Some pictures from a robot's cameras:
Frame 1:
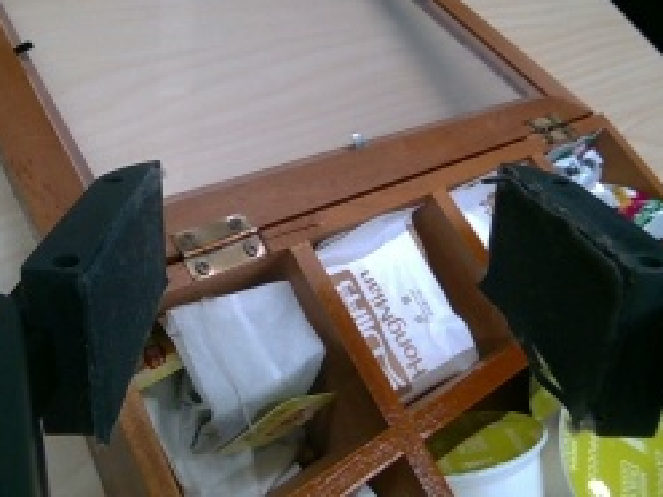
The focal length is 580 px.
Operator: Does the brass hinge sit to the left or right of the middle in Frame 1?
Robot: Left.
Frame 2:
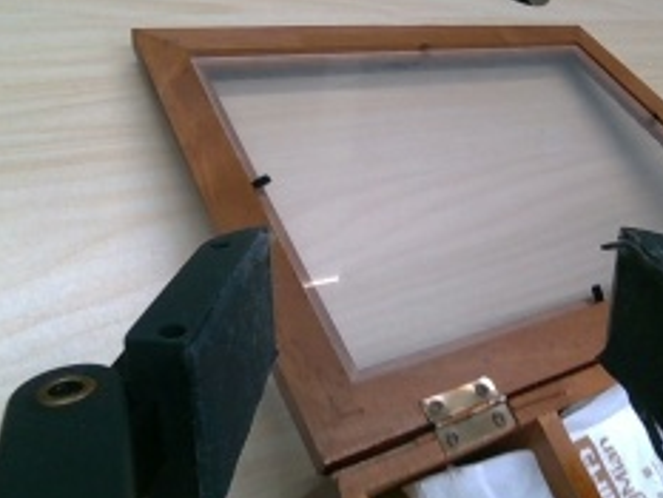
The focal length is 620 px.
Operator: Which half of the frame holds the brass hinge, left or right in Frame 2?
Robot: Right.
